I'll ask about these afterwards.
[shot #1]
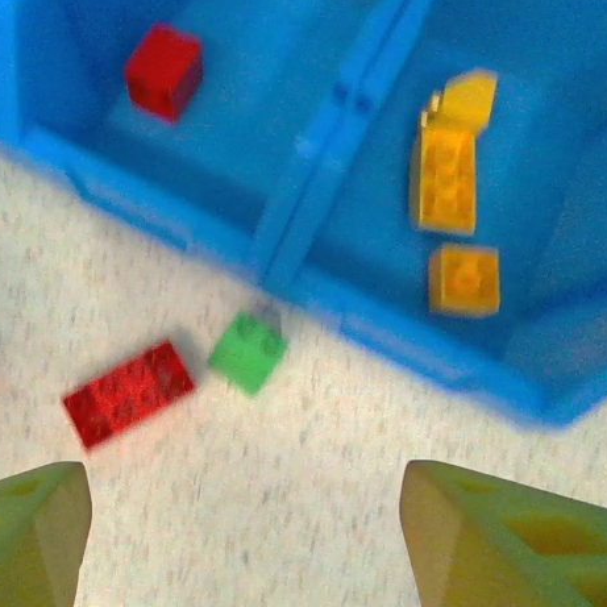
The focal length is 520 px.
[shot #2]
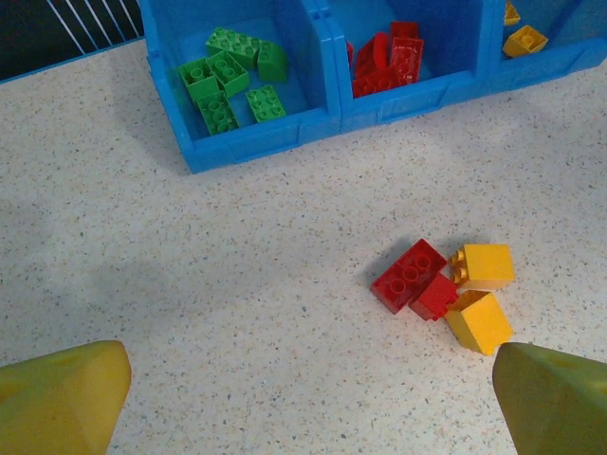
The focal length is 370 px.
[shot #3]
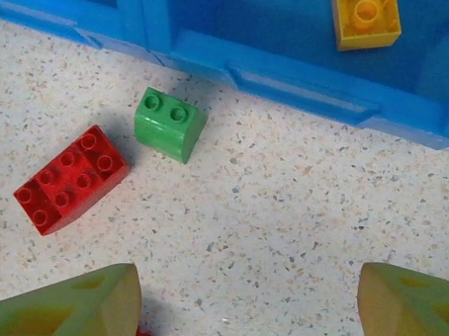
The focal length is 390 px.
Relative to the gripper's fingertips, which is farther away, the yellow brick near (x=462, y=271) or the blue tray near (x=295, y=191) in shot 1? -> yellow brick
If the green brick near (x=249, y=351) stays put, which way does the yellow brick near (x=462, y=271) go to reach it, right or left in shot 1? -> left
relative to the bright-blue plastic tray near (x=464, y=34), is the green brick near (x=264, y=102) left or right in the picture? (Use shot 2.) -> left
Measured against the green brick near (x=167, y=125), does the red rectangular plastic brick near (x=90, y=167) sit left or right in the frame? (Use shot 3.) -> left
